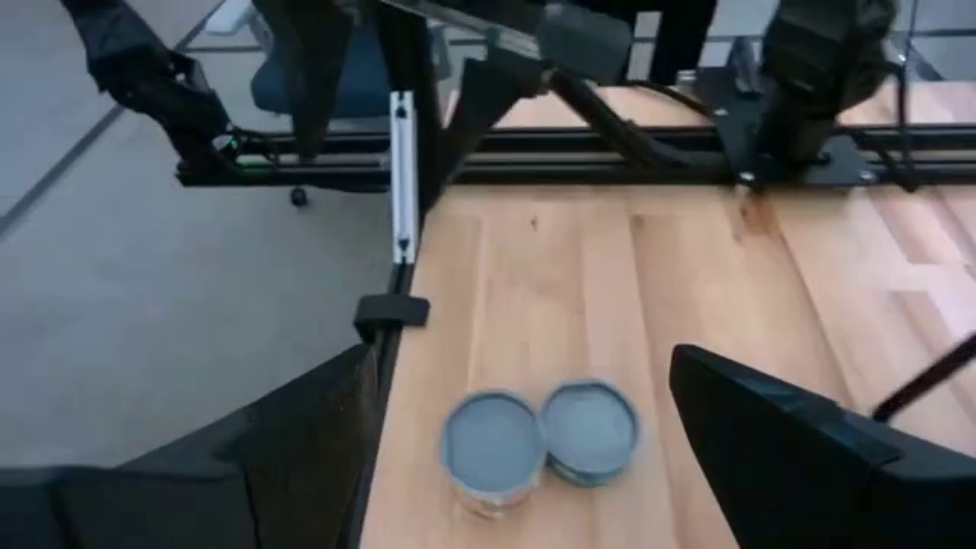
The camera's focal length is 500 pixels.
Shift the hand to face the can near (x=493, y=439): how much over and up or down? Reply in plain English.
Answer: In its own frame, the gripper should go toward the can near (x=493, y=439) by 5 millimeters to the left and 139 millimeters down.
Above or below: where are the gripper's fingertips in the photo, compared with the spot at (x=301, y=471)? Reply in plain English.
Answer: In the photo, the gripper's fingertips are above the spot at (x=301, y=471).
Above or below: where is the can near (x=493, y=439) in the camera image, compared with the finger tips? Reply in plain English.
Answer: The can near (x=493, y=439) appears below the finger tips in the camera image.
